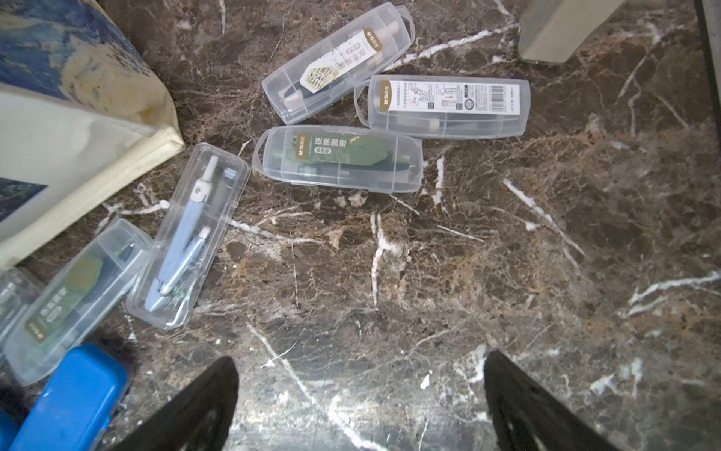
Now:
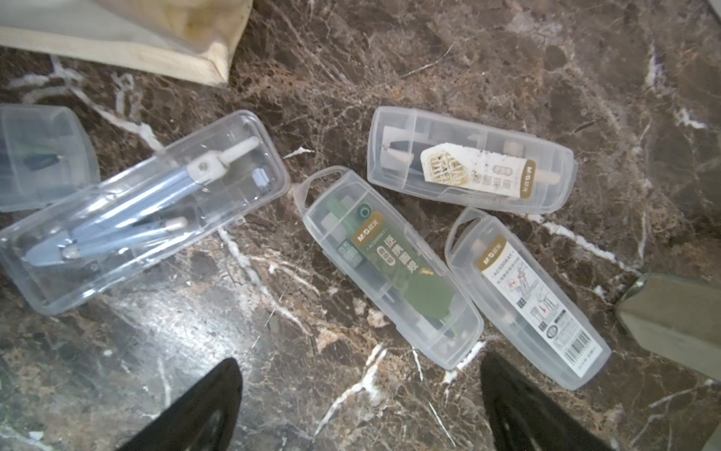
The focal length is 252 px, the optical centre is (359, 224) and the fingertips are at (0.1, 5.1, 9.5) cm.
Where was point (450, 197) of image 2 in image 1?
[337, 90]
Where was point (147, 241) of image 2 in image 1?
[196, 252]
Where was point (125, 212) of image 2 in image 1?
[175, 246]
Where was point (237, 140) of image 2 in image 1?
[206, 163]
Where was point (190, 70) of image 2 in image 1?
[163, 153]
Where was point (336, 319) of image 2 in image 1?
[333, 220]
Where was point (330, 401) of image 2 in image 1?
[368, 274]
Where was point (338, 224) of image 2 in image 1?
[284, 158]
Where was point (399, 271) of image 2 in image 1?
[337, 151]
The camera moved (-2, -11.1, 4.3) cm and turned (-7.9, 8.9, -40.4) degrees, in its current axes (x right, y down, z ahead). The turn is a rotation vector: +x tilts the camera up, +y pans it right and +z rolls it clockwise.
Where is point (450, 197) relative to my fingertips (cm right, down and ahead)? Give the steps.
In image 1: (337, 90)
Lens distortion: small
With the camera's turn undone = (337, 90) rotated by (7.9, -8.9, 40.4) degrees = (410, 51)
Shift in y = 51 - 197 = -146 px
Pixels from centre = 51 - 224 = -173 px
Depth = (focal length * move down - pixels from centre * move ahead) / shift = (252 * (-11.1) - (-173) * 4.3) / (-146) = (-2797.2 - (-743.9)) / (-146) = -2053.3 / (-146) = 14.1 cm
Right of the camera = (x - centre x) * depth / focal length = (450 - 359) * 14.1 / 252 = 5.1 cm
Down from the camera = (y - centre y) * depth / focal length = (197 - 224) * 14.1 / 252 = -1.5 cm
Offset = (right, down, depth) - fingertips = (5.1, -1.5, 14.1) - (0.1, 5.1, 9.5) = (5.0, -6.6, 4.6) cm
Between the fingers? no
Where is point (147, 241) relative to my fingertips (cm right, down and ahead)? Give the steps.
In image 1: (196, 252)
Lens distortion: small
With the camera's turn undone = (196, 252) rotated by (7.9, -8.9, 40.4) degrees = (169, 77)
Shift in y = 77 - 241 = -164 px
Pixels from centre = 77 - 224 = -147 px
Depth = (focal length * move down - pixels from centre * move ahead) / shift = (252 * (-11.1) - (-147) * 4.3) / (-164) = (-2797.2 - (-632.1)) / (-164) = -2165.1 / (-164) = 13.2 cm
Right of the camera = (x - centre x) * depth / focal length = (147 - 359) * 13.2 / 252 = -11.1 cm
Down from the camera = (y - centre y) * depth / focal length = (241 - 224) * 13.2 / 252 = 0.9 cm
Offset = (right, down, depth) - fingertips = (-11.1, 0.9, 13.2) - (0.1, 5.1, 9.5) = (-11.2, -4.2, 3.7) cm
Between the fingers? no
